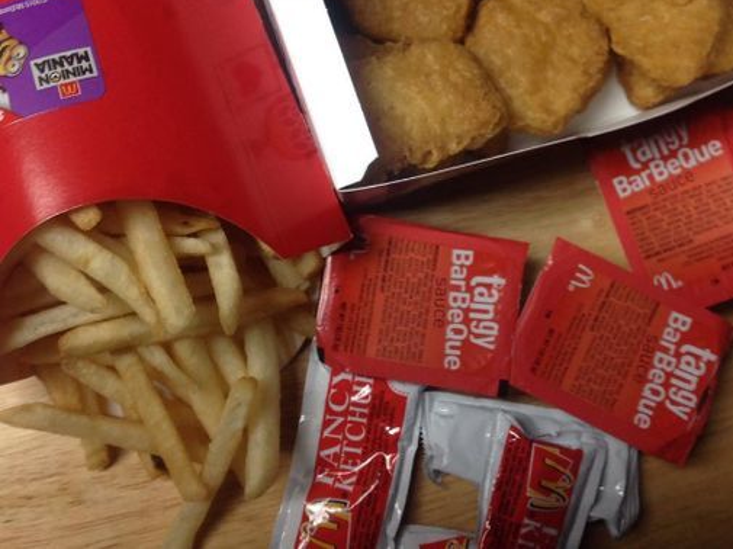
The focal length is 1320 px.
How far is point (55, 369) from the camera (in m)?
0.415
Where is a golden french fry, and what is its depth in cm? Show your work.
Pixel: (199, 326)
Opposite edges: (60, 346), (306, 299)
Size in pixels = √((306 − 60)² + (346 − 299)²) = 250 px
Physical size ≈ 7.7 cm
Depth = focal length × physical size / size in pixels = 1320 × 7.7 / 250 = 40.7 cm
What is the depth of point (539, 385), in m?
0.449
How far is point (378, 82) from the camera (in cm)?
41.5
